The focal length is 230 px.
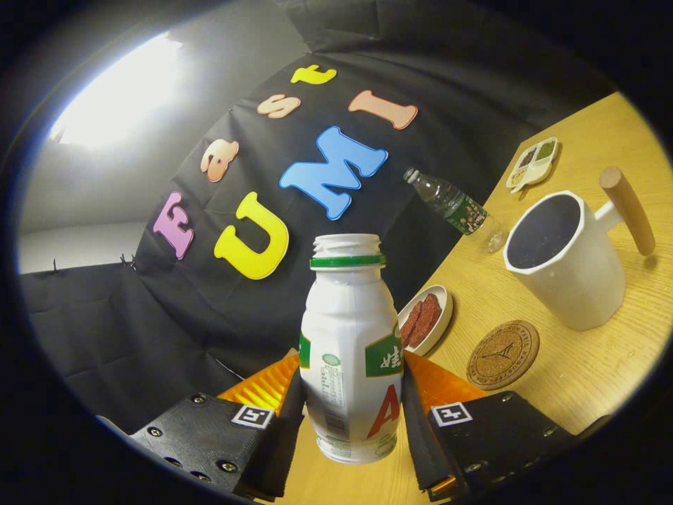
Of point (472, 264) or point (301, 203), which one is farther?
point (301, 203)

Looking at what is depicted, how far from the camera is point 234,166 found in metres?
0.905

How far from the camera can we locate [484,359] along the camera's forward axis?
0.161 meters

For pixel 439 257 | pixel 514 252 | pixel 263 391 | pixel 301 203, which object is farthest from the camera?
pixel 301 203

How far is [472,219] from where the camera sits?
30.5cm

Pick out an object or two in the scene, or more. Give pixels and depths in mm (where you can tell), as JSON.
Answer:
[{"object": "wooden peg handle", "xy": [629, 212]}, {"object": "light wooden table", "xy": [588, 372]}, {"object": "green label", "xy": [455, 207], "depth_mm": 312}, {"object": "dark printed emblem", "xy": [502, 354], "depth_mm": 142}, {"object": "square black-and-white marker", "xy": [252, 416], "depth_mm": 58}]

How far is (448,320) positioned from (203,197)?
109.2cm

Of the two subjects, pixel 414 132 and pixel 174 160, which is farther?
pixel 174 160

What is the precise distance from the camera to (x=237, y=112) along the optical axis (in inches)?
37.02

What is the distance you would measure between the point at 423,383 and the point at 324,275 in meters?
0.077

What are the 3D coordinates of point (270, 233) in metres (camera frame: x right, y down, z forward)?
(-0.248, -0.081, 0.841)

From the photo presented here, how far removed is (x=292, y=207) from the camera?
83.3cm

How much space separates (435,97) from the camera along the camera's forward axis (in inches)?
27.59

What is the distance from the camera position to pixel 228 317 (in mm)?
827

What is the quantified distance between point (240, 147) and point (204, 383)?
115.9 centimetres

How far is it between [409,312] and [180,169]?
1339 mm

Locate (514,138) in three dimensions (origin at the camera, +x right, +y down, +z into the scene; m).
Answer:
(0.738, -0.577, 0.635)

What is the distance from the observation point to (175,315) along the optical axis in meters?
0.828
